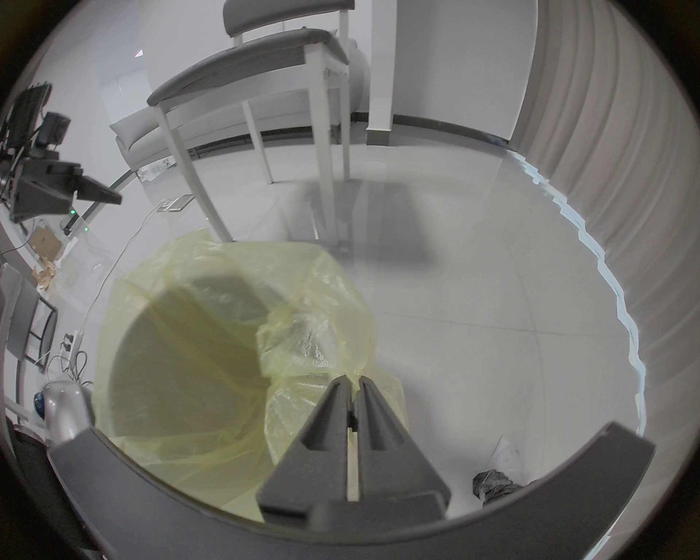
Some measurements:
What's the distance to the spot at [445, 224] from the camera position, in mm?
538
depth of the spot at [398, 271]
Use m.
0.438
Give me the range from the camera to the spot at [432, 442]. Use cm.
23.8
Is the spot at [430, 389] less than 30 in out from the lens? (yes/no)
yes
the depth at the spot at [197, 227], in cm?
60.1
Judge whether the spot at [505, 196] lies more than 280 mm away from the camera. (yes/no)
yes
